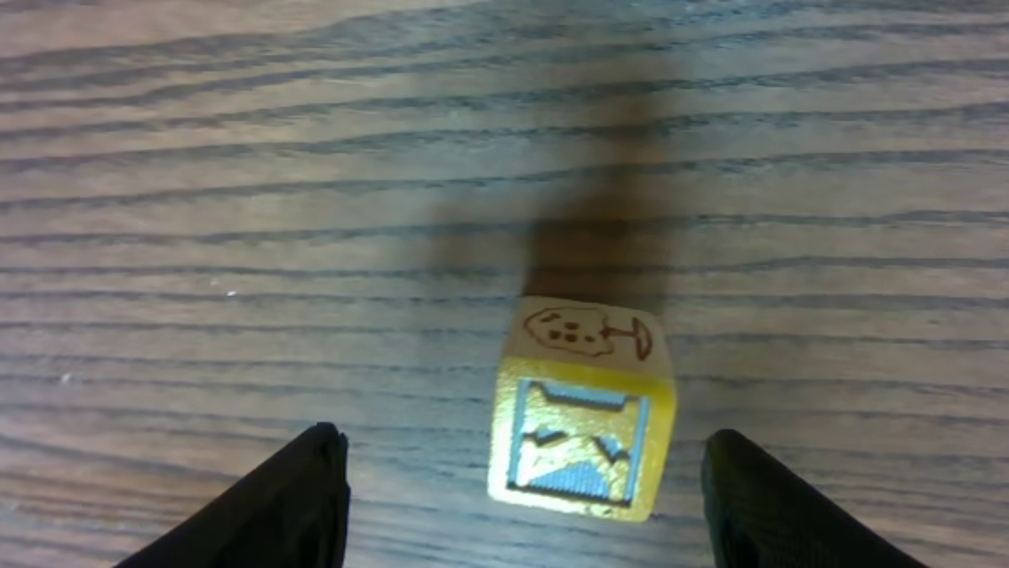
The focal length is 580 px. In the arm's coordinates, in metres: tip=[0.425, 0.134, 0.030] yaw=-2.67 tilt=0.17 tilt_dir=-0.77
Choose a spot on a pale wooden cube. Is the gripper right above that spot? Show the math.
Pale wooden cube: pixel (586, 383)
Spot straight below the gripper: (540, 434)
Error right in the image: about 0.007 m
Error up in the image: about 0.010 m
Image right, in the arm's axes = (cos(yaw), sin(yaw)) = (cos(-2.67), sin(-2.67)) = (-0.891, -0.454)
Image up, in the arm's axes = (-sin(yaw), cos(yaw)) = (0.454, -0.891)
Move = error right * image right + error up * image up = 0.007 * (-0.891, -0.454) + 0.010 * (0.454, -0.891) = (-0.002, -0.012) m
Target = tip + move = (0.425, 0.134) + (-0.002, -0.012) = (0.423, 0.122) m
Length of the move = sqrt((-0.002)^2 + (-0.012)^2) = 0.012 m
Lined up (within 0.02 m)? 0.012 < 0.02, so yes
